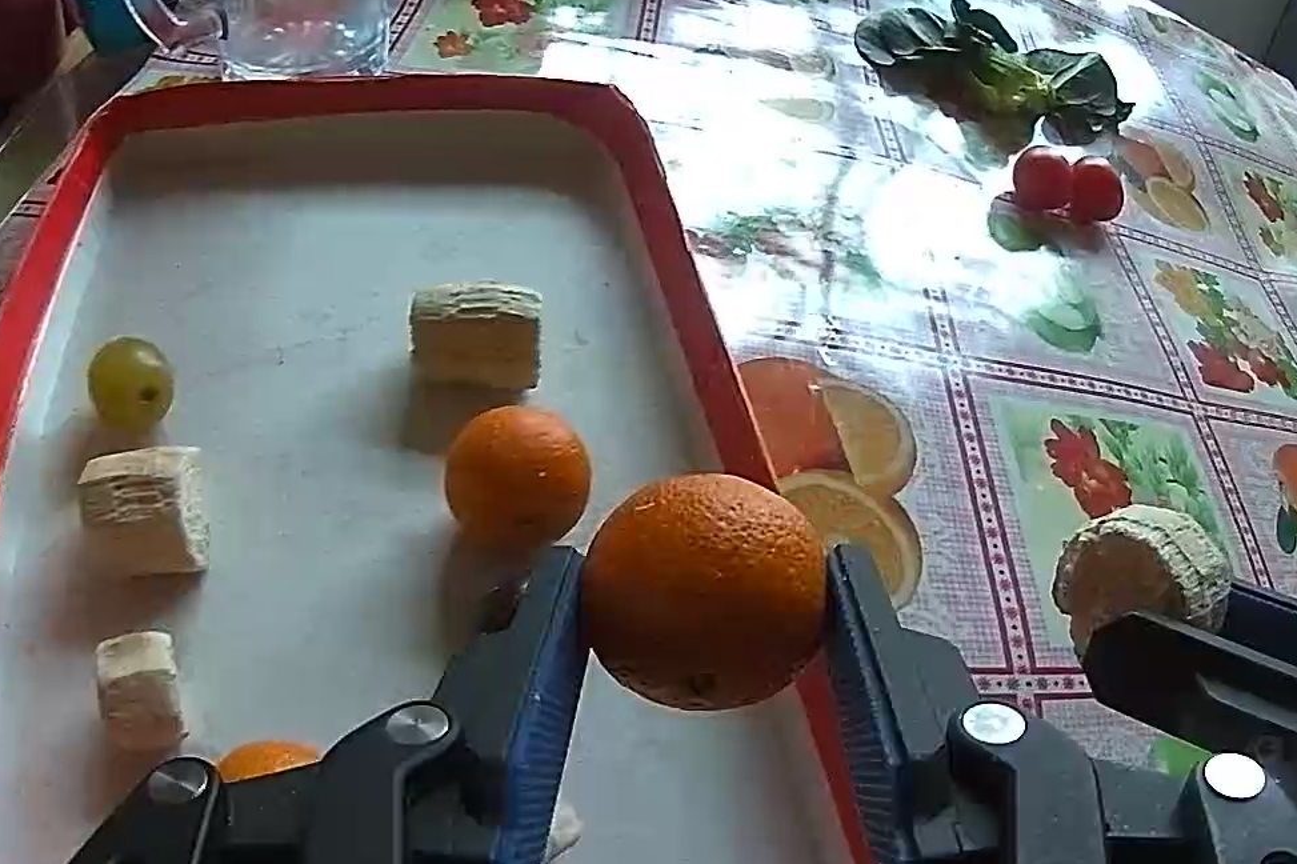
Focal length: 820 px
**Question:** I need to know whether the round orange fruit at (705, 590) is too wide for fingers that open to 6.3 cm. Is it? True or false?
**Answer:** false

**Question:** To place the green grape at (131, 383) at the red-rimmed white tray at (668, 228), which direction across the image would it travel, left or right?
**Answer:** right

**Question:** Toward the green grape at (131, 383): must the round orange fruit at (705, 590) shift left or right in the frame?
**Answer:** left

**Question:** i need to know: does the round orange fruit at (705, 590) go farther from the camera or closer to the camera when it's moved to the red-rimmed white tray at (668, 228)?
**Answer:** farther

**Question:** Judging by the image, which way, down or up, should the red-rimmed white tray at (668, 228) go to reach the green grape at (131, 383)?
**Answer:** down

